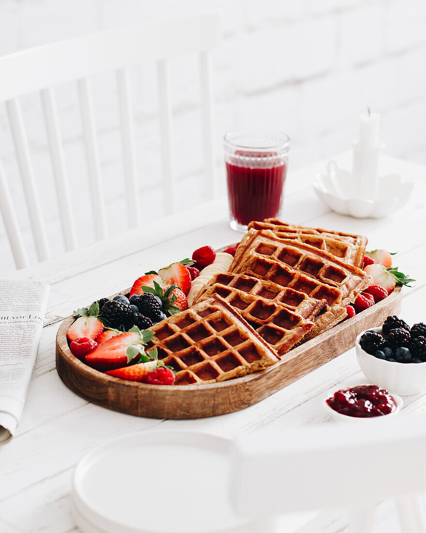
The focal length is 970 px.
teleop here, will the drinking glass at (x=254, y=174) fit between the pads at 4 cm open? True or false?
false
Determine the distance from the white ceramic bowl at (x=356, y=418) to the strawberry at (x=113, y=352). Report lengths in centimeters.
22.1 cm
How far off is the strawberry at (x=113, y=352) from whoever took this picture? Report lengths in centimeters.
86.4 cm
Check the length of the strawberry at (x=113, y=352). Report lengths in centimeters.
5.3 cm
